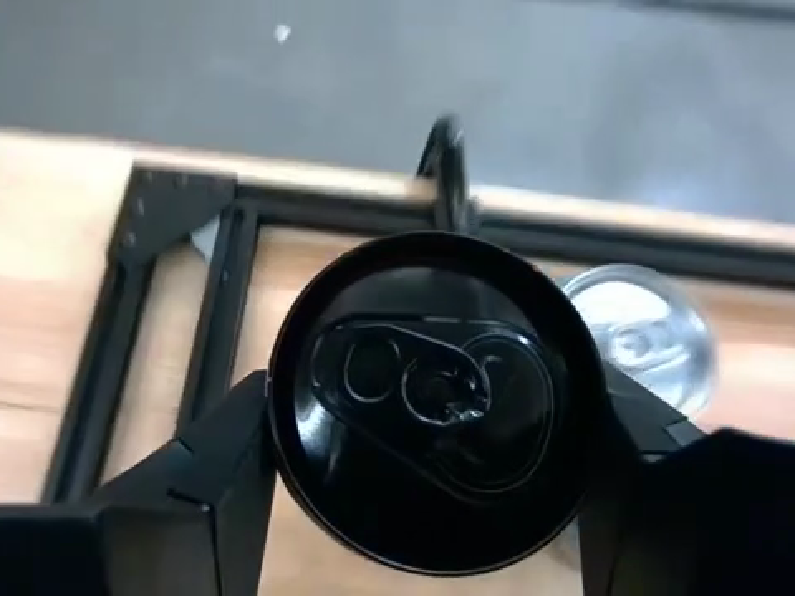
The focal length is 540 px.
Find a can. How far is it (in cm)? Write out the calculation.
Pixel: (650, 331)
Opposite edges: (588, 270), (709, 392)
Apparent size = √((709 − 588)² + (392 − 270)²) = 172 px
Actual size ≈ 5.4 cm
Distance = focal length × actual size / apparent size = 540 × 5.4 / 172 = 17.0 cm
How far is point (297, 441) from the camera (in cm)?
9.1
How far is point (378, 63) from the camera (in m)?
1.464
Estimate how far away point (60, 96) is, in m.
1.399
